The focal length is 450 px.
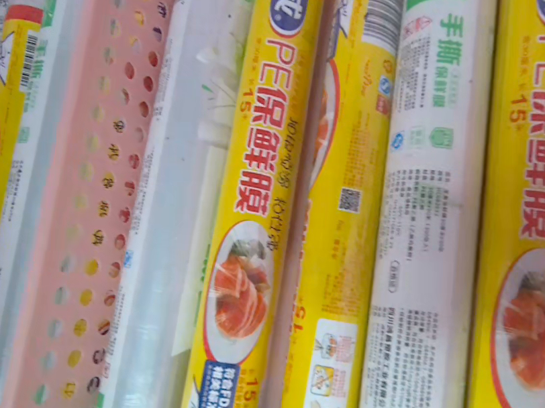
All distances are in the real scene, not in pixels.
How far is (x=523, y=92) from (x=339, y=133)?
0.09 meters

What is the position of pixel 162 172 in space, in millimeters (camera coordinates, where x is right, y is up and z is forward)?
(-57, 15, 264)

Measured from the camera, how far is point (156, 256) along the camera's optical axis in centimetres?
25.6

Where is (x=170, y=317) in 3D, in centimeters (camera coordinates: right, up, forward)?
(-5.1, -5.6, 25.0)

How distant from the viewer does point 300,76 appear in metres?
0.26

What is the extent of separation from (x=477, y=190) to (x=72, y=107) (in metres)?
0.21

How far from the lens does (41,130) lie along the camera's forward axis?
31.1cm

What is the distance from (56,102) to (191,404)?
19.6cm

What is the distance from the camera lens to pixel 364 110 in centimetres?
23.0

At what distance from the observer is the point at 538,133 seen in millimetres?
190

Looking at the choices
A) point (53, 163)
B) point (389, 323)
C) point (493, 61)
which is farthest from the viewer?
point (53, 163)

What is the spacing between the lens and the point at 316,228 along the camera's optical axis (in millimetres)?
227

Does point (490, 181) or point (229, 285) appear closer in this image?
point (490, 181)

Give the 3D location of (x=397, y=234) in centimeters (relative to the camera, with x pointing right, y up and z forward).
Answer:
(5.8, -1.3, 20.3)

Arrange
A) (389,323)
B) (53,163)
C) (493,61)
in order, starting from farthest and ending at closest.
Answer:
(53,163) → (493,61) → (389,323)

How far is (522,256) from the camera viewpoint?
182 mm

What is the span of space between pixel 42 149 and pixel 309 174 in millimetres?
165

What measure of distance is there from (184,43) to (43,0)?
0.396 ft

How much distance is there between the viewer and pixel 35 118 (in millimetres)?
311

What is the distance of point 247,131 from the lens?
254 millimetres

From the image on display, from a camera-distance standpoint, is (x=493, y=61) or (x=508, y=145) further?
(x=493, y=61)

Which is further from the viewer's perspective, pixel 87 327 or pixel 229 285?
pixel 87 327
